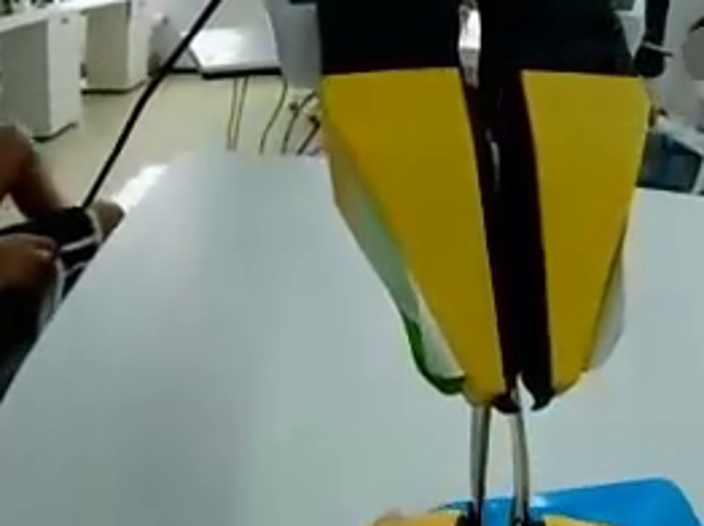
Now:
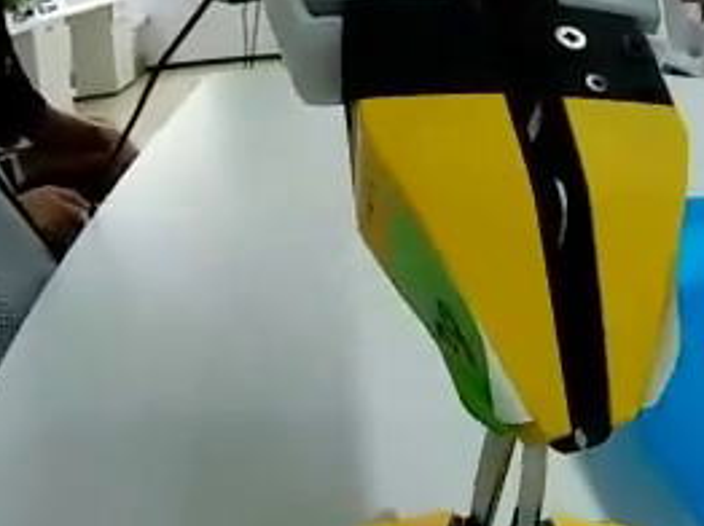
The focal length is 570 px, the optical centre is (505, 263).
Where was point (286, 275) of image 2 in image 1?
[185, 489]
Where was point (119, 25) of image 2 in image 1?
[137, 22]
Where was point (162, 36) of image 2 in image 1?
[174, 37]
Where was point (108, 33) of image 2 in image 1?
[125, 29]
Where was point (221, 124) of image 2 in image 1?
[168, 238]
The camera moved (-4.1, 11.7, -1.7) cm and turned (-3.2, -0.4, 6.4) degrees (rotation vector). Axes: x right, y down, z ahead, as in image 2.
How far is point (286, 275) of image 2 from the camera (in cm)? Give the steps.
Same point in image 1: (185, 489)
Lens distortion: too large to triangulate
Estimated depth ≈ 27.4 cm
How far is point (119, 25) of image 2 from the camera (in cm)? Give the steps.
Same point in image 1: (137, 22)
Lens distortion: too large to triangulate
Estimated depth ≈ 314.8 cm
